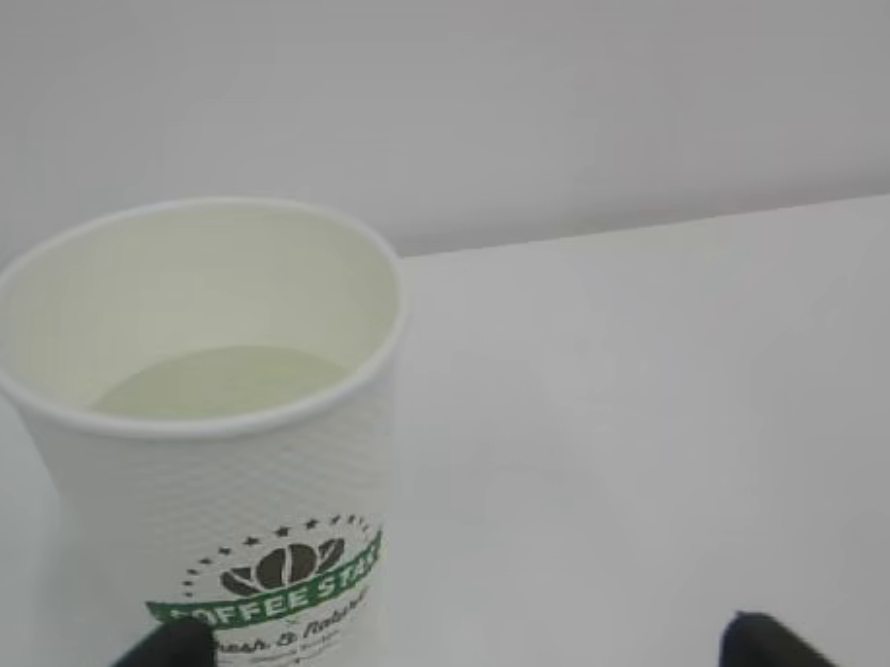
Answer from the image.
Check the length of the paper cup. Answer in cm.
around 11.3cm
